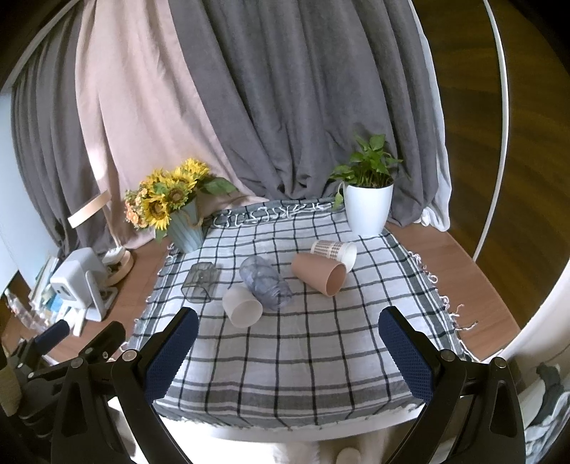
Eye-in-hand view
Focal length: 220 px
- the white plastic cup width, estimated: 8.7 centimetres
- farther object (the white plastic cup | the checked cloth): the white plastic cup
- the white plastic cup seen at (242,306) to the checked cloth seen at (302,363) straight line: 15.1 centimetres
